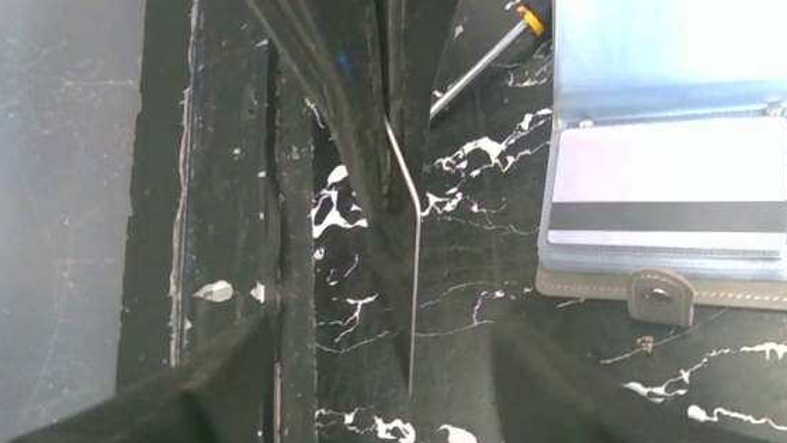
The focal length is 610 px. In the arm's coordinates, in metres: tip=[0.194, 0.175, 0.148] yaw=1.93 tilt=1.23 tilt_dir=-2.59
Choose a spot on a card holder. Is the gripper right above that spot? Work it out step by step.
Card holder: at (680, 198)
Going straight down, the gripper lands at: (526, 377)
Error right in the picture ~ 0.070 m
Error up in the picture ~ 0.062 m
Picture right, in the arm's axes = (cos(yaw), sin(yaw)) = (cos(1.93), sin(1.93)) = (-0.352, 0.936)
Picture up, in the arm's axes = (-sin(yaw), cos(yaw)) = (-0.936, -0.352)
Move = error right * picture right + error up * picture up = 0.070 * (-0.352, 0.936) + 0.062 * (-0.936, -0.352) = (-0.083, 0.044) m
Target = tip + move = (0.194, 0.175) + (-0.083, 0.044) = (0.111, 0.219) m
Distance to move = sqrt((-0.083)**2 + 0.044**2) = 0.094 m
Lined up (within 0.02 m)? 0.094 >= 0.02, so no
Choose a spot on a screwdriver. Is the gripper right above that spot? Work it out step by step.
Screwdriver: at (531, 6)
Going straight down, the gripper lands at: (526, 377)
Error right in the picture ~ 0.022 m
Error up in the picture ~ 0.169 m
Picture right, in the arm's axes = (cos(yaw), sin(yaw)) = (cos(1.93), sin(1.93)) = (-0.352, 0.936)
Picture up, in the arm's axes = (-sin(yaw), cos(yaw)) = (-0.936, -0.352)
Move = error right * picture right + error up * picture up = 0.022 * (-0.352, 0.936) + 0.169 * (-0.936, -0.352) = (-0.166, -0.039) m
Target = tip + move = (0.194, 0.175) + (-0.166, -0.039) = (0.028, 0.136) m
Distance to move = sqrt((-0.166)**2 + (-0.039)**2) = 0.171 m
Lined up (within 0.02 m)? 0.171 >= 0.02, so no
